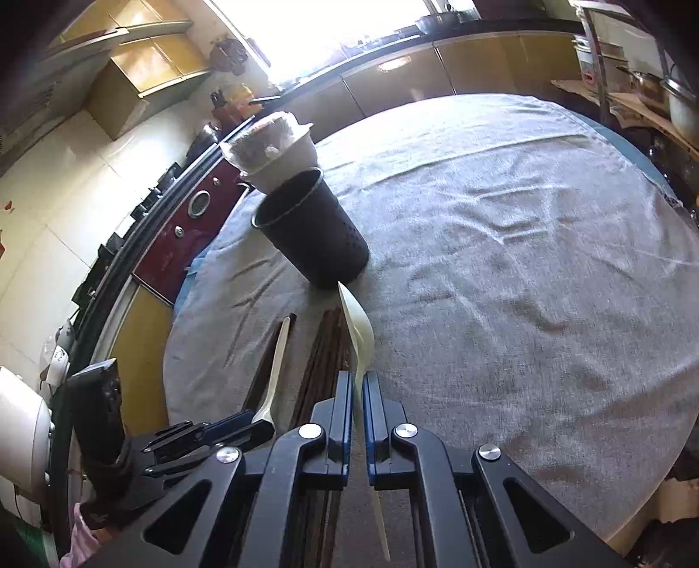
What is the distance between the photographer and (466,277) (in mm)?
212

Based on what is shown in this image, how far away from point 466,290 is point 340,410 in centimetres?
15.8

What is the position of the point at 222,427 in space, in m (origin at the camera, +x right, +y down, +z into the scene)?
(-0.108, 0.098, 0.185)

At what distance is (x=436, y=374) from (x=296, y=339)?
0.475 ft

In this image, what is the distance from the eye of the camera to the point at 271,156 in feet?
1.42

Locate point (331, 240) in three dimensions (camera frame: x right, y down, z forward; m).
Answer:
(-0.021, -0.061, 0.237)

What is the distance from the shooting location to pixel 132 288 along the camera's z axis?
1.396 feet

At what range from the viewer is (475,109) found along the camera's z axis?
0.39 metres

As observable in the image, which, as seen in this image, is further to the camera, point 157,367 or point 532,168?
point 157,367

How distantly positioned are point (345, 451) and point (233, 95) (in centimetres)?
192.2

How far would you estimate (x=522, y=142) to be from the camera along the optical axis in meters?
0.27

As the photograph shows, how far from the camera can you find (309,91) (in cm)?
86.9

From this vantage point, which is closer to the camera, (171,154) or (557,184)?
(557,184)

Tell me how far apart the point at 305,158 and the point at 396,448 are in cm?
54.6

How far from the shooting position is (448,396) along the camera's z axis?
0.17 meters

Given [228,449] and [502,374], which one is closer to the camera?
[228,449]

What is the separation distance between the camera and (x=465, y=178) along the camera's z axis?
0.919 ft

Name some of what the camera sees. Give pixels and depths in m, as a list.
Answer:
- lifted spoon (360,337): 0.126 m
